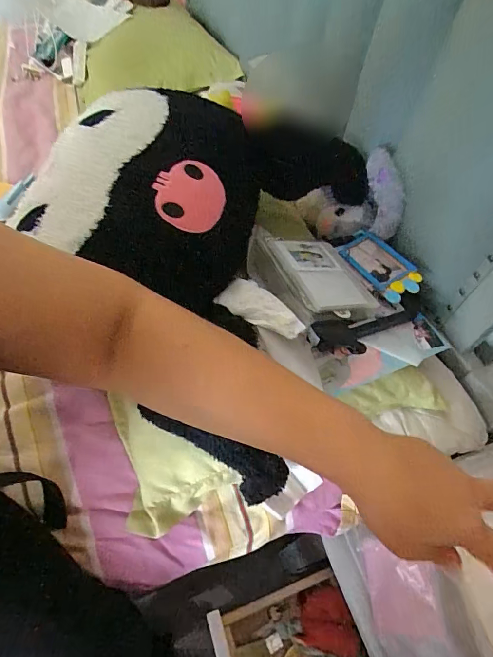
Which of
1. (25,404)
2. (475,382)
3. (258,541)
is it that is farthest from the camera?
(475,382)

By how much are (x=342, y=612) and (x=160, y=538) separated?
302 millimetres

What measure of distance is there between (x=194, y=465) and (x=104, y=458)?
12.8 centimetres

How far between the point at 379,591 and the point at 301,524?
12.3cm

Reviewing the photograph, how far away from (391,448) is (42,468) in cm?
44.8

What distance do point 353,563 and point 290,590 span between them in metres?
0.107

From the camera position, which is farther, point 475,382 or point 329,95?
point 475,382

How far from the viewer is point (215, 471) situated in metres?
0.482

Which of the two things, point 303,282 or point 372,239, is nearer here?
point 303,282

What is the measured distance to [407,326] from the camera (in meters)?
0.559

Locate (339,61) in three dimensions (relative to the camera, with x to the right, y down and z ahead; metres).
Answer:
(0.085, -0.246, 0.354)

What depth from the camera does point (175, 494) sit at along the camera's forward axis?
18.89 inches

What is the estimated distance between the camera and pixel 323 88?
1.380ft

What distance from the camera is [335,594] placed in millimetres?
572

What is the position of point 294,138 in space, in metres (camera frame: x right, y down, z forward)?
(0.075, -0.295, 0.598)

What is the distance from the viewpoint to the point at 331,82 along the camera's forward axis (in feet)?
1.305

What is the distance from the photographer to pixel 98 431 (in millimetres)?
535

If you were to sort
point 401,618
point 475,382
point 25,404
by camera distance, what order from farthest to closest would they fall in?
1. point 475,382
2. point 25,404
3. point 401,618

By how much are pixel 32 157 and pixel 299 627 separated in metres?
1.312

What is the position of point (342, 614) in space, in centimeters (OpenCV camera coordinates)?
(13.7, 41.2, 55.3)

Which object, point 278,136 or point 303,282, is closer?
point 303,282

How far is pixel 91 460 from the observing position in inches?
20.06

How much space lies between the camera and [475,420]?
0.602 m
